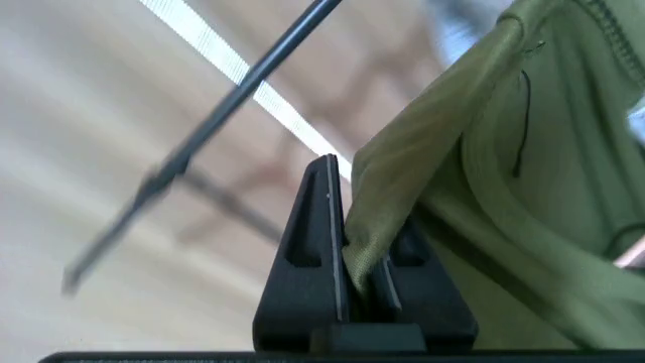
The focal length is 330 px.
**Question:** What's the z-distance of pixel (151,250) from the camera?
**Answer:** About 0.759 meters

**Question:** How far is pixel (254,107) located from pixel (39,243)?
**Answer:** About 0.551 meters

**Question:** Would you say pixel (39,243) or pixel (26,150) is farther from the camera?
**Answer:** Pixel (39,243)

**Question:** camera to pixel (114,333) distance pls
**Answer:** About 0.867 meters

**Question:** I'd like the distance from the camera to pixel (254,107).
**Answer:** About 0.636 meters

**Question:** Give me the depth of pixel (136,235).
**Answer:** About 0.722 meters

